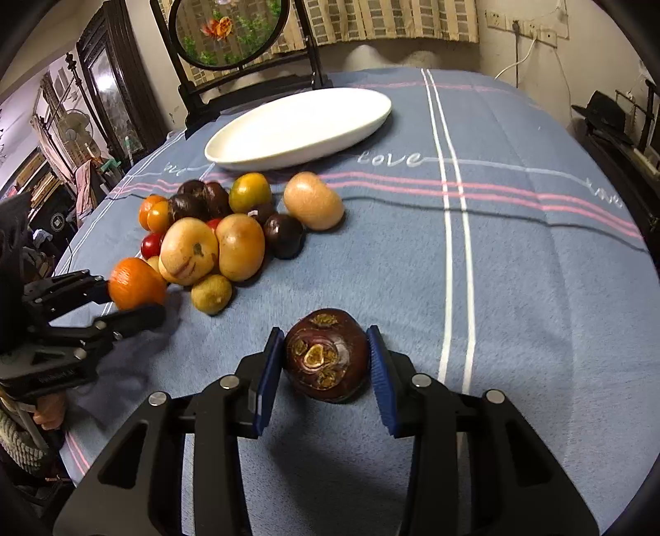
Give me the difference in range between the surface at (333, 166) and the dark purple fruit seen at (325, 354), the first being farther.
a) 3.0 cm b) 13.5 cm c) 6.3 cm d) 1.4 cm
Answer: b)
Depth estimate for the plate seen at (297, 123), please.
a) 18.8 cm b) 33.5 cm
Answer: b)
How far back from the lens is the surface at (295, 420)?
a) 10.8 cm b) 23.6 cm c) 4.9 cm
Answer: a)
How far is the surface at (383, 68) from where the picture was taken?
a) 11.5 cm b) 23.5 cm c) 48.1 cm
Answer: c)
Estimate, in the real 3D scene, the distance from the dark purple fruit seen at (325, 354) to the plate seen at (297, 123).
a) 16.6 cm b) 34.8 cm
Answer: b)
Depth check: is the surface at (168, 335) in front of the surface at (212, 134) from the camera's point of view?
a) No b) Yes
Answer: b)
